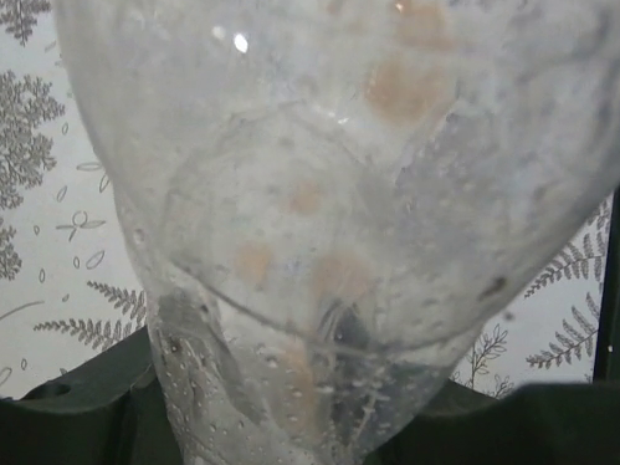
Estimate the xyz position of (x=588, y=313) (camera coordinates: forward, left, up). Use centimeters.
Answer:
(22.4, -12.2, -3.6)

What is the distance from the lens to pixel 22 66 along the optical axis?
228 mm

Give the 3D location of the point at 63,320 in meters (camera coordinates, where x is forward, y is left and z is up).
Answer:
(0.196, 0.104, -0.037)

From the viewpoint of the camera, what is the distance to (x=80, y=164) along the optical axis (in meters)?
0.217

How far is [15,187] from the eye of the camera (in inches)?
8.26

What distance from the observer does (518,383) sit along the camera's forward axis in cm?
21.3

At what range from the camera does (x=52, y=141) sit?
218 millimetres

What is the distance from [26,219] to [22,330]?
49 mm

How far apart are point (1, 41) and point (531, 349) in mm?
289

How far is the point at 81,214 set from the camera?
21.0 centimetres

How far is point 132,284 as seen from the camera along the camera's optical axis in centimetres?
20.4

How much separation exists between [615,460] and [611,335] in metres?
0.227

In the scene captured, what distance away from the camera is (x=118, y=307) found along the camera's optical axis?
201 millimetres

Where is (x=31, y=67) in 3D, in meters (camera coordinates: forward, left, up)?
(0.228, 0.137, 0.081)

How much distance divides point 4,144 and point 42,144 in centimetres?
1.8

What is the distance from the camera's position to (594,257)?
0.233 meters
